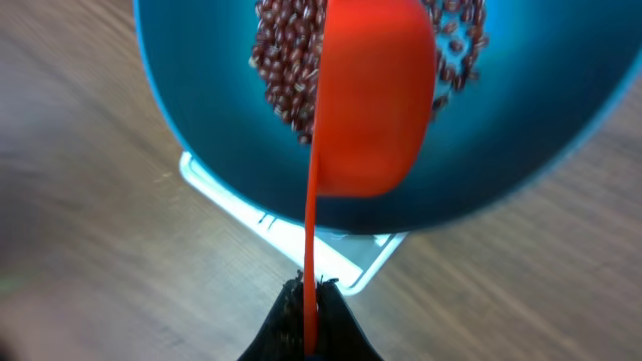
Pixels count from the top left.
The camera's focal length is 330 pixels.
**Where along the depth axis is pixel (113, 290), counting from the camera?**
28.3 cm

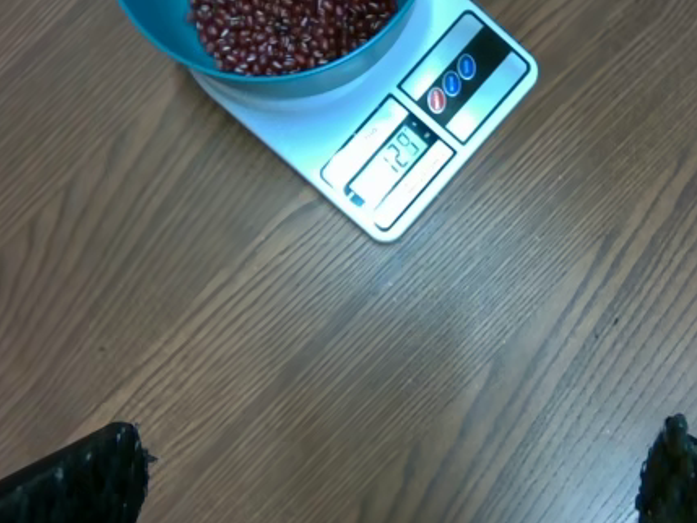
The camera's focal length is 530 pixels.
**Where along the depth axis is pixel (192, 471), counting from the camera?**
33.7 cm

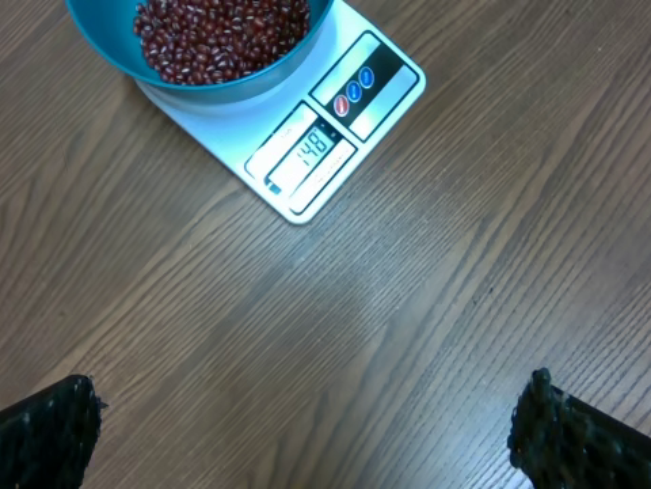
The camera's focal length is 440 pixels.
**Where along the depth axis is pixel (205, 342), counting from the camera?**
32.8 cm

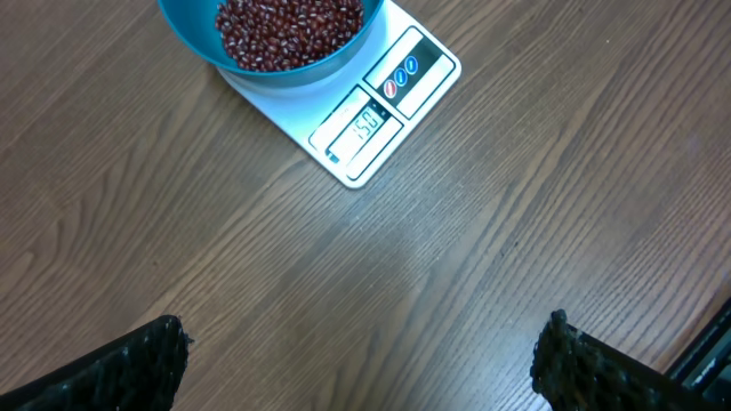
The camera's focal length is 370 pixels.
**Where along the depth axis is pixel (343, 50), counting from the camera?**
24.5 cm

